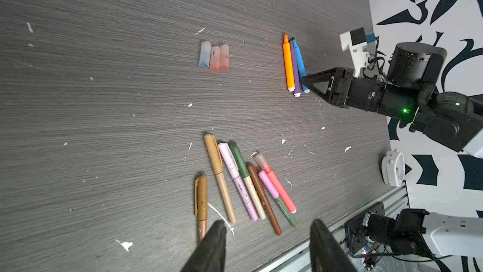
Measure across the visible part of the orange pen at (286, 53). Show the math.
Real size ≈ 12.2 cm
Edges: (284, 33), (291, 91)
Size in the image = √((291 − 284)² + (91 − 33)²) = 58 px
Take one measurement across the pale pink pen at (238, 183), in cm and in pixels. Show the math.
Real size ≈ 13.8 cm
Edges: (221, 142), (254, 221)
Size in the image = √((254 − 221)² + (221 − 142)²) = 86 px
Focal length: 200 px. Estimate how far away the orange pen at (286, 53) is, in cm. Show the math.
Distance = focal length × real size ÷ size in the image = 200 × 12.2 ÷ 58 = 42.1 cm
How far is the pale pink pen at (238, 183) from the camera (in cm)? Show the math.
Distance = focal length × real size ÷ size in the image = 200 × 13.8 ÷ 86 = 32.1 cm
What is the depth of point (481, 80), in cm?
58.6
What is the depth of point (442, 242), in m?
0.39
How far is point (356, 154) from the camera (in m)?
0.57
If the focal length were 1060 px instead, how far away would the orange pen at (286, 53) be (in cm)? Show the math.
Distance = focal length × real size ÷ size in the image = 1060 × 12.2 ÷ 58 = 223.0 cm
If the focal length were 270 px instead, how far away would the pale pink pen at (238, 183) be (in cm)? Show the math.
Distance = focal length × real size ÷ size in the image = 270 × 13.8 ÷ 86 = 43.3 cm
